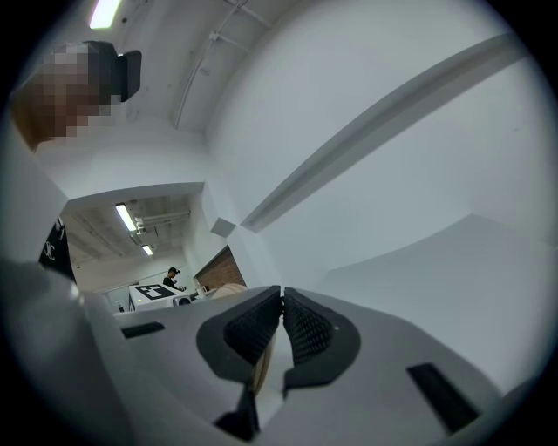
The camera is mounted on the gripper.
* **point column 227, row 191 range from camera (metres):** 1.51
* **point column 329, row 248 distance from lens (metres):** 0.98
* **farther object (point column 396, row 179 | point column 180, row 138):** point column 180, row 138
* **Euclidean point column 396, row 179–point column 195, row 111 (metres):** 2.48
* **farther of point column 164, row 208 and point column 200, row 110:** point column 164, row 208
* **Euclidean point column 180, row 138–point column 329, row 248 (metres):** 2.39
